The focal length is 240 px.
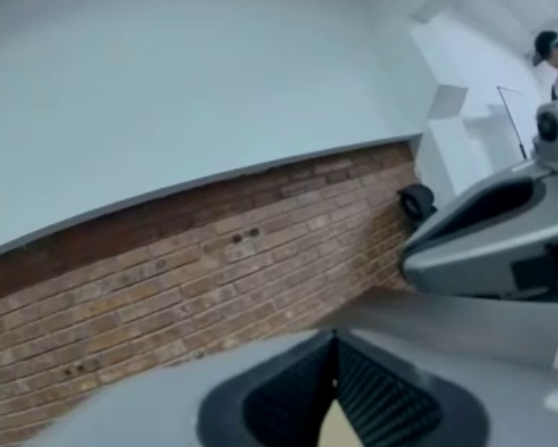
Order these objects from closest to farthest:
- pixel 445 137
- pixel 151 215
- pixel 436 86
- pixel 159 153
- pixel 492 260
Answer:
pixel 492 260 < pixel 159 153 < pixel 151 215 < pixel 436 86 < pixel 445 137

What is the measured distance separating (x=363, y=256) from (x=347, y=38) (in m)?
1.153

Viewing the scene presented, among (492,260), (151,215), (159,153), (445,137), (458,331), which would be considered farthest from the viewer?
(445,137)

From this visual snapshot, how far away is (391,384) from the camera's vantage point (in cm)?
6.4

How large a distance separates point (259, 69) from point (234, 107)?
22.0 cm

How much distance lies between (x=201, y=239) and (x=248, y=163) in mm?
323

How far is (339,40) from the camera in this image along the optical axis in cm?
102.6

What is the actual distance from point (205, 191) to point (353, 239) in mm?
664

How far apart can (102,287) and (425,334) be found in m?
1.027

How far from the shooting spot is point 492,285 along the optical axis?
0.266ft

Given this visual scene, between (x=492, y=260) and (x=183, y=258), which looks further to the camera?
(x=183, y=258)

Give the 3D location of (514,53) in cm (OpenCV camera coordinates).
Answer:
(387.0, -293.0, 230.1)

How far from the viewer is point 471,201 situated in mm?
111

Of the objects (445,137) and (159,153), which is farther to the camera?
(445,137)

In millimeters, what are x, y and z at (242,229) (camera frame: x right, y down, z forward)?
(-139, 24, 917)

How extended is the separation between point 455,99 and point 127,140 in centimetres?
160.7

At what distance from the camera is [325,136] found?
3.025 ft

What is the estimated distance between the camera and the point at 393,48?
1060 mm

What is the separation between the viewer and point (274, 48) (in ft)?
2.952

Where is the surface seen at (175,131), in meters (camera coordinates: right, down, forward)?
(-0.348, -0.299, 0.752)

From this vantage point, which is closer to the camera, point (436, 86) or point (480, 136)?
point (436, 86)

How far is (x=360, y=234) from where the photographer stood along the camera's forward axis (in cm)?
106.9

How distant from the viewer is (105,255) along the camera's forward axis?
765mm
